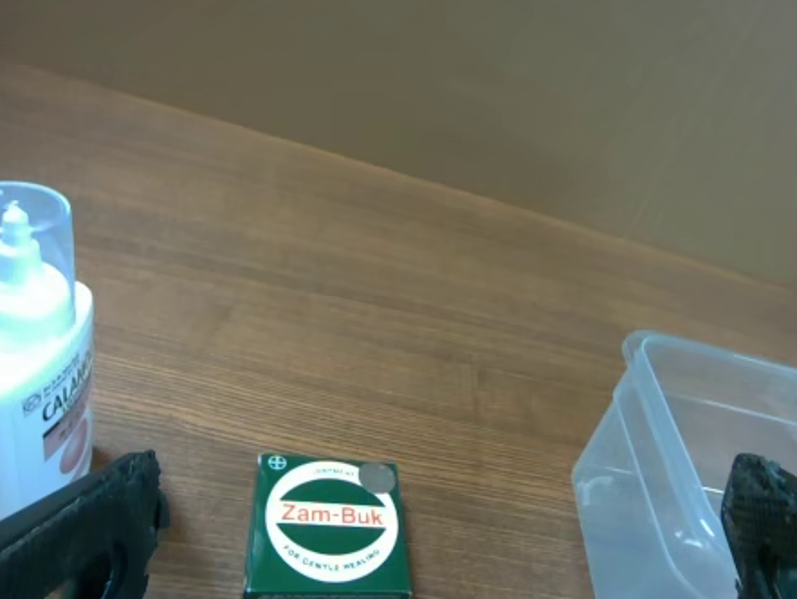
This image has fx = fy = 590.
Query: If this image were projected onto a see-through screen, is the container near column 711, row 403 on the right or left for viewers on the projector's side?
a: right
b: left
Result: a: right
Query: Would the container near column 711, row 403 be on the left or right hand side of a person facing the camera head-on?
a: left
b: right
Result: a: left
